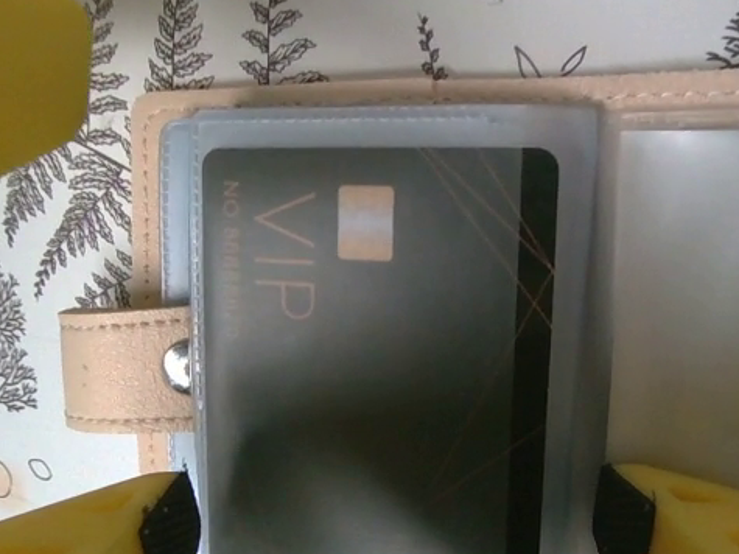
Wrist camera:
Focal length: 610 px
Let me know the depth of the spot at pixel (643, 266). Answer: It's about 8.3 centimetres away.
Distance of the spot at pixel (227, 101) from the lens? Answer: 11.0 centimetres from the camera.
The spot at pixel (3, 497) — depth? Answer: Around 14.2 centimetres.
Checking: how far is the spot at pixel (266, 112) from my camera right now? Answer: Around 8.7 centimetres.
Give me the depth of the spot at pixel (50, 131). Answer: Roughly 6.4 centimetres.
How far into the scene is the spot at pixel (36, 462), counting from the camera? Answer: The camera is 13.7 centimetres from the spot at pixel (36, 462).
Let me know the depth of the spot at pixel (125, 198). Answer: 12.1 centimetres, roughly.
